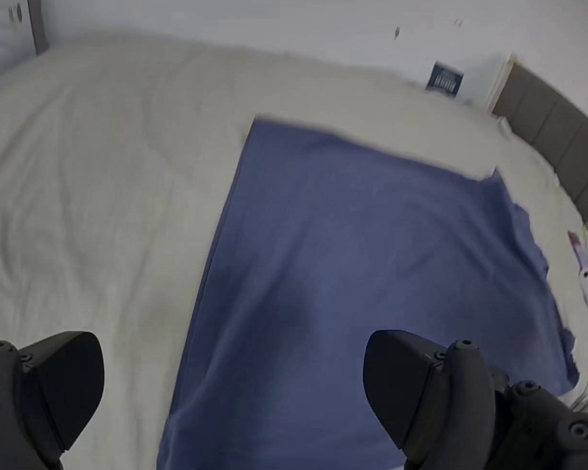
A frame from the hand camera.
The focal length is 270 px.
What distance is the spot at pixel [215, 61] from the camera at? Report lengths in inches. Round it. 25 in
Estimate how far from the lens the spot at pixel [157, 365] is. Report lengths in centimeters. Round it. 20 cm
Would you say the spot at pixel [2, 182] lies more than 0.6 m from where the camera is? nope
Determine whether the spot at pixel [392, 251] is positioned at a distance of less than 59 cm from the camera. yep
